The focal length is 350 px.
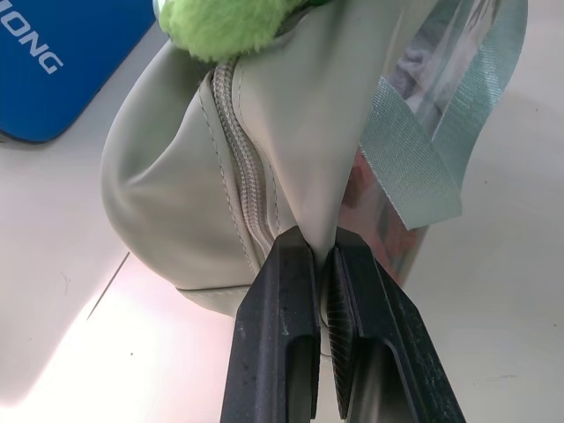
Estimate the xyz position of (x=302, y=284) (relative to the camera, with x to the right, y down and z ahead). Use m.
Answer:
(0.004, 0.014, 0.069)

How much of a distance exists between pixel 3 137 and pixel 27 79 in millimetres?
57

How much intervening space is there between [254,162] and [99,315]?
0.190 meters

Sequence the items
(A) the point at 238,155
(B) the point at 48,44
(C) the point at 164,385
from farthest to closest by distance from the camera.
(B) the point at 48,44
(C) the point at 164,385
(A) the point at 238,155

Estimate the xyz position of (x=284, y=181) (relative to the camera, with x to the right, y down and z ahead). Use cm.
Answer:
(0.0, -0.8, 8.7)

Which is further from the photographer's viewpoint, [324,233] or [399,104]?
[399,104]

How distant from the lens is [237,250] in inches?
4.69

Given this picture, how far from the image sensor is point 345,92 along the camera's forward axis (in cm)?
7.9

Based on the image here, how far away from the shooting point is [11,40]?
0.264 metres

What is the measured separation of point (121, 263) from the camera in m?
0.243

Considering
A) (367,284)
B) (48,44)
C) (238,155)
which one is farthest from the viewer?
(48,44)

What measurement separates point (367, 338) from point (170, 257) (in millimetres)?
83

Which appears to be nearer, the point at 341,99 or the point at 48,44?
the point at 341,99

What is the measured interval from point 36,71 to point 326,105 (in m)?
0.314

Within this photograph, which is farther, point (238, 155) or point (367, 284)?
point (238, 155)

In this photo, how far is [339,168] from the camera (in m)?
0.081

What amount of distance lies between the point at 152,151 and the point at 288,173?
0.049 metres

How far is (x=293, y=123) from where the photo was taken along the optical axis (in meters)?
0.082

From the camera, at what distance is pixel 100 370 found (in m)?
0.207

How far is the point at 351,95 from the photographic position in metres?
0.079

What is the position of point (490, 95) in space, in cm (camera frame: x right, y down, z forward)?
(8.6, -4.9, 14.3)

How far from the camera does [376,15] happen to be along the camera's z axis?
79 millimetres
